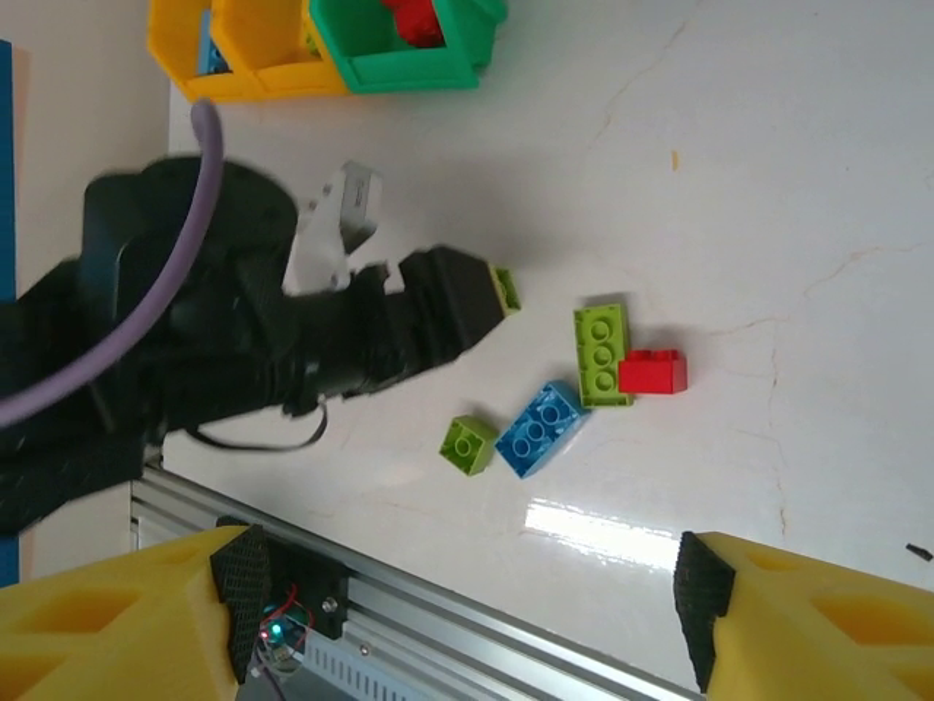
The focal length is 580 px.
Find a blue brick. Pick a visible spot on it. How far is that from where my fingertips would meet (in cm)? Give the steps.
Where the fingertips would meet: pixel (472, 555), depth ≈ 9.4 cm
Blue brick: pixel (552, 415), depth ≈ 38.0 cm
Forward = object depth − fingertip depth = 38.0 − 9.4 = 28.6 cm
Right of the fingertips ≈ 5.7 cm
Down from the fingertips ≈ 0.9 cm
Total distance = √(forward² + right² + down²) = √(28.6² + 5.7² + 0.9²) = 29.2 cm
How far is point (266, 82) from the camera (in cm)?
50.2
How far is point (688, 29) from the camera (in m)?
0.34
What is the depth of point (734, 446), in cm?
32.9
